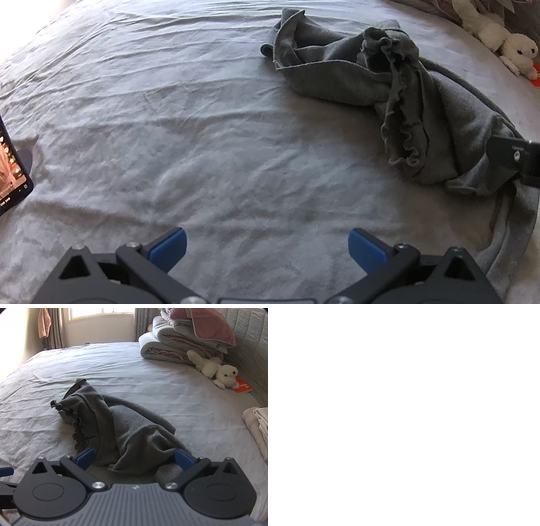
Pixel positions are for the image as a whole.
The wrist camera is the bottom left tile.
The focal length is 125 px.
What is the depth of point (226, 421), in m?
0.316
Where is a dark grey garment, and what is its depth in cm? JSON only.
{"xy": [117, 428], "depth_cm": 22.1}
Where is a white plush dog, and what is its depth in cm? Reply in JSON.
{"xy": [217, 371], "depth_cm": 50.4}
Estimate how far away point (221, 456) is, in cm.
22.6
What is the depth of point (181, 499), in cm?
4.7
